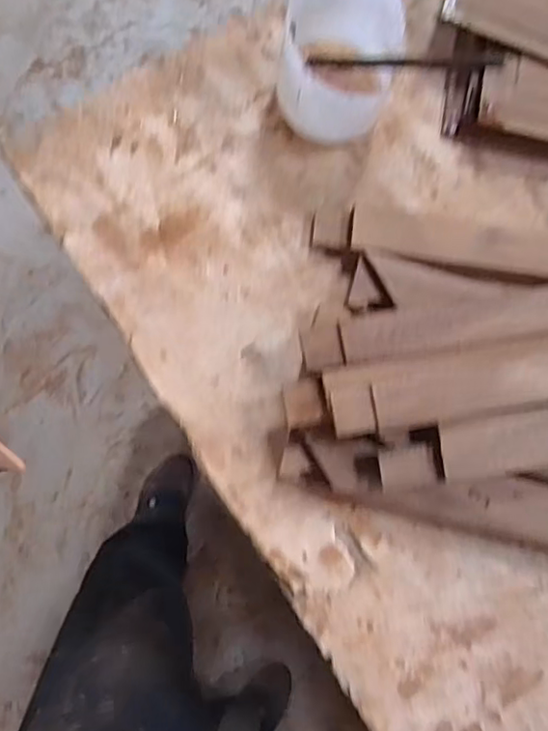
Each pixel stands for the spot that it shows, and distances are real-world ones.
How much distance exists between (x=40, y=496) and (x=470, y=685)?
3.072ft

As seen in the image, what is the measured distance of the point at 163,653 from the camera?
68.2 centimetres

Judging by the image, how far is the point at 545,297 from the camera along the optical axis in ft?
1.618

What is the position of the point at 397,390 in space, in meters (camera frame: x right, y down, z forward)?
(0.092, 0.021, 0.442)

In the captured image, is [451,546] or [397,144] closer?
[451,546]

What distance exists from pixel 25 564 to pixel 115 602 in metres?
0.465

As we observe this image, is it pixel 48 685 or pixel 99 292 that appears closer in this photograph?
pixel 99 292

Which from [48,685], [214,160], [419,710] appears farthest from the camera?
[48,685]

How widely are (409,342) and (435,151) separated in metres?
0.194

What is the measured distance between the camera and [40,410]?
1196mm

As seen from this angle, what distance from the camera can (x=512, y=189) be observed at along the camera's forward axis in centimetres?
56.0

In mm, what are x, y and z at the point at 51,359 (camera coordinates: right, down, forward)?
(-447, -5, 1223)

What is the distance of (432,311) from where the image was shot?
489mm

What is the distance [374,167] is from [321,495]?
29.3 centimetres

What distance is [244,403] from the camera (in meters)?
0.505

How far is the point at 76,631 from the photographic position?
0.735m

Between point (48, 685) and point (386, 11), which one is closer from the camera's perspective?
point (386, 11)

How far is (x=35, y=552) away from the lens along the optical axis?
3.753 ft

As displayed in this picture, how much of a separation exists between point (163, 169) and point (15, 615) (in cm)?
97.2

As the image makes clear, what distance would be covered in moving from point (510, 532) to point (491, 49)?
414 mm

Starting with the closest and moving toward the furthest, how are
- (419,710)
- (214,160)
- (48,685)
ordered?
(419,710)
(214,160)
(48,685)

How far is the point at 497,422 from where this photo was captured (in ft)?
1.497

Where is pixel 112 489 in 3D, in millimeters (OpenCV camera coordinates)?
(-325, 253, 1186)
